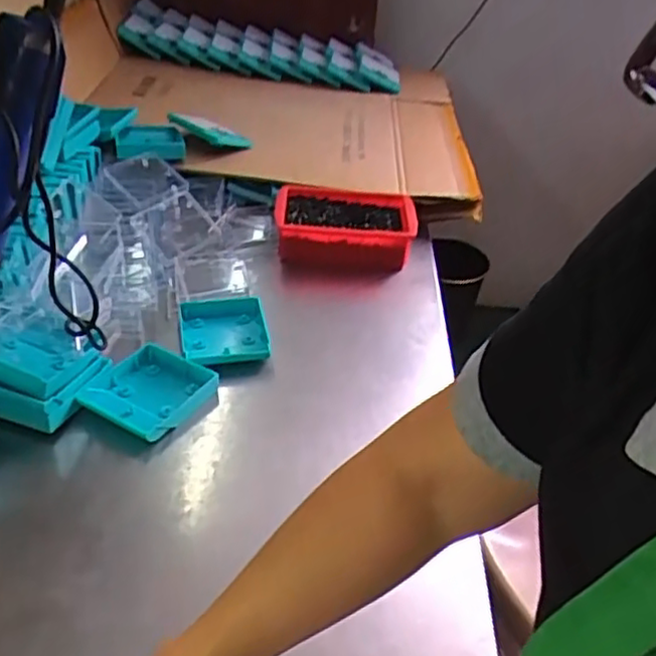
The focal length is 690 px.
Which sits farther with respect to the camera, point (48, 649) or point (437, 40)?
point (437, 40)

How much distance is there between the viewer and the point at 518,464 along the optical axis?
35.9 centimetres

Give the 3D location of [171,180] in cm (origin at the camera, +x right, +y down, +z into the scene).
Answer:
(-23.2, -21.8, 102.9)

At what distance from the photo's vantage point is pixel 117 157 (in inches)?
41.02

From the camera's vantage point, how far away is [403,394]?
0.852m

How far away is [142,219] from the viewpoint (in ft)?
3.150

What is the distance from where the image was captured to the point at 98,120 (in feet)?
3.403

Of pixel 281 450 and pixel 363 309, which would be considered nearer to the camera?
pixel 281 450

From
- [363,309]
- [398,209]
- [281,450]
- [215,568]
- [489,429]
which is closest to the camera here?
[489,429]

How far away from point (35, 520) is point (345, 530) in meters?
0.343

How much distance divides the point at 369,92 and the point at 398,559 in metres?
1.292

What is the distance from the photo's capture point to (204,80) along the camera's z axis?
1.313m

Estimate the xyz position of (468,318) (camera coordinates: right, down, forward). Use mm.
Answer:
(448, -30, 2216)

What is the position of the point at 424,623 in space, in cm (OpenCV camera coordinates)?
(7.9, 24.3, 57.2)

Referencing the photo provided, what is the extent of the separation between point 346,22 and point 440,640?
4.555 ft

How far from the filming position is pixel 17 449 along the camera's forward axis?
2.316 ft

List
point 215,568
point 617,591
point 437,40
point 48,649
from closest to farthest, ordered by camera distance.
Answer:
1. point 617,591
2. point 48,649
3. point 215,568
4. point 437,40

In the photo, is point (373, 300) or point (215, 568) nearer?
point (215, 568)

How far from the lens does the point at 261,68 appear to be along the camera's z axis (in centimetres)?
147.5

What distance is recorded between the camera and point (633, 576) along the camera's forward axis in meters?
0.233

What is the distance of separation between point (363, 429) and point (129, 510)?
262 mm

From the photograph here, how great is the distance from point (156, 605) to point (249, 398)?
0.249 metres

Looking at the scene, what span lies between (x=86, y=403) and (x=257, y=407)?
0.590ft
